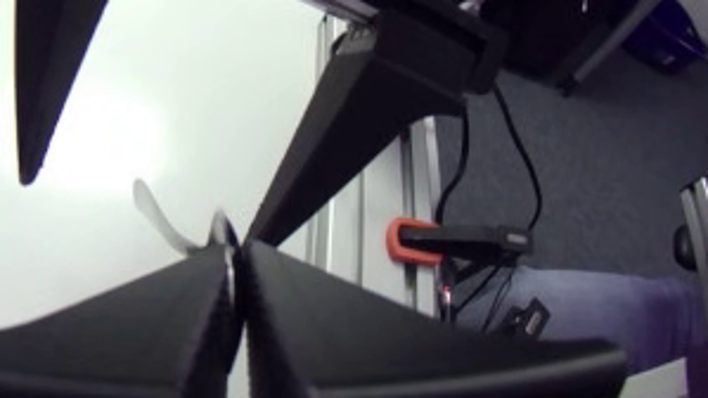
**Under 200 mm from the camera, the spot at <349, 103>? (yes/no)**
Yes

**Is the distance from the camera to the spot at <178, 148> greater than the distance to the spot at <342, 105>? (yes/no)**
Yes

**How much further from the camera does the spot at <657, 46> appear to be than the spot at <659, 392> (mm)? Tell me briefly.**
Approximately 2091 mm.

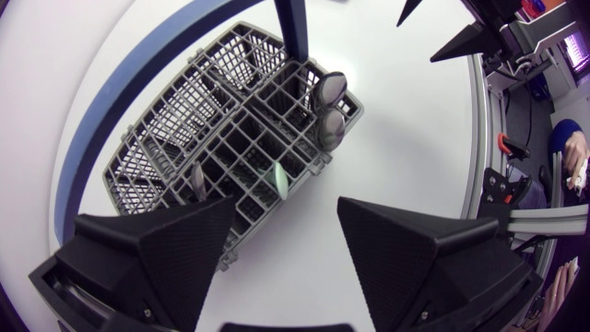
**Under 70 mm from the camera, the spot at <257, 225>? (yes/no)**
No

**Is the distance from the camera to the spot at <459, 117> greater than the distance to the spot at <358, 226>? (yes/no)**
Yes

